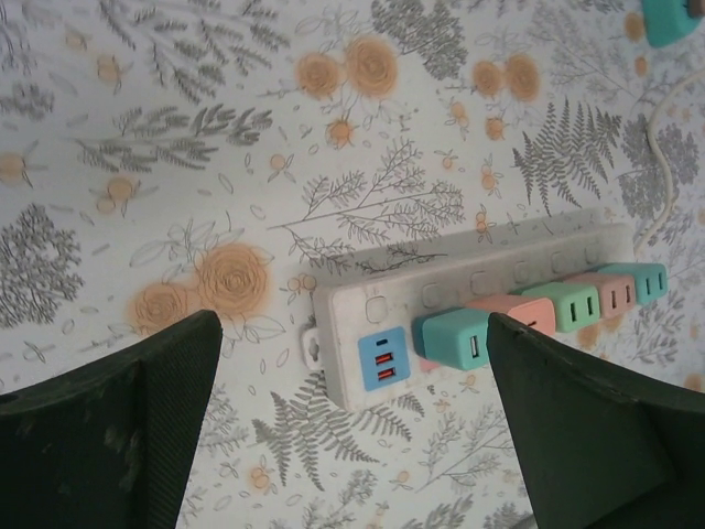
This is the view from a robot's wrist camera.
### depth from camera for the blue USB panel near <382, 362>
about 26.9 cm

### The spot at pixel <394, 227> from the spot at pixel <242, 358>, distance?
about 13.5 cm

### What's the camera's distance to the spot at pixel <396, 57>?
about 30.4 cm

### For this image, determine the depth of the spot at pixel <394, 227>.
about 30.6 cm

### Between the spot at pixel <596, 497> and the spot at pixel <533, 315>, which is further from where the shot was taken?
the spot at pixel <533, 315>

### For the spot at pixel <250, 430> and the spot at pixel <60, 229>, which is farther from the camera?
the spot at pixel <250, 430>

